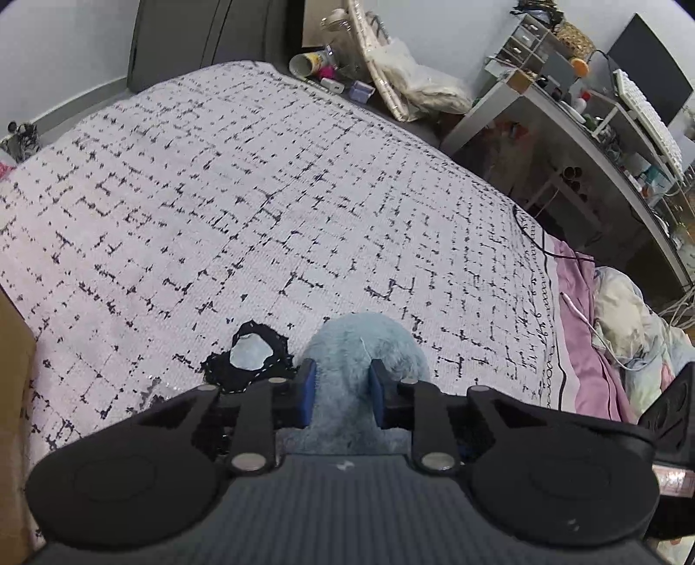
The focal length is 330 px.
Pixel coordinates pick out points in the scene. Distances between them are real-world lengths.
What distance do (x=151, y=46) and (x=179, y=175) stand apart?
131.7 centimetres

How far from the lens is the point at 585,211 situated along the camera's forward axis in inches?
30.24

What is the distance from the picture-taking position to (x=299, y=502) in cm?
4.9

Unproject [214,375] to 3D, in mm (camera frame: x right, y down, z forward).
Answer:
(-80, 52, 184)

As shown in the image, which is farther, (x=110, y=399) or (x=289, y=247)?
(x=289, y=247)

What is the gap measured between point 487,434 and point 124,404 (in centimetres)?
20.0

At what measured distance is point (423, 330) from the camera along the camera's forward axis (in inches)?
10.82

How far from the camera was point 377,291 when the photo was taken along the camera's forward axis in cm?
28.1

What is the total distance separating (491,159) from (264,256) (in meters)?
0.80

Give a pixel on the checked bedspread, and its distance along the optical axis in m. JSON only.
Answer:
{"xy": [261, 196], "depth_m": 0.297}

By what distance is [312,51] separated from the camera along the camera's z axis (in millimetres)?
641

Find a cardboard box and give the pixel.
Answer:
(13, 391)

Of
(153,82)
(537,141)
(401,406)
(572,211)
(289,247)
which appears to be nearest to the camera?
(401,406)

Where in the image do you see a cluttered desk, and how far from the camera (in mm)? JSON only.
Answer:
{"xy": [587, 131], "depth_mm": 443}

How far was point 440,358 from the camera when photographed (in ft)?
0.85

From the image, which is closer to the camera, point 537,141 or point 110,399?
point 110,399

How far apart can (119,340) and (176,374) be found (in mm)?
49

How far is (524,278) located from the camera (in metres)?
0.40

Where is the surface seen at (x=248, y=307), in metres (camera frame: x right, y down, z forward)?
(-0.070, 0.012, 0.228)

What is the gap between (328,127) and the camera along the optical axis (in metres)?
0.44
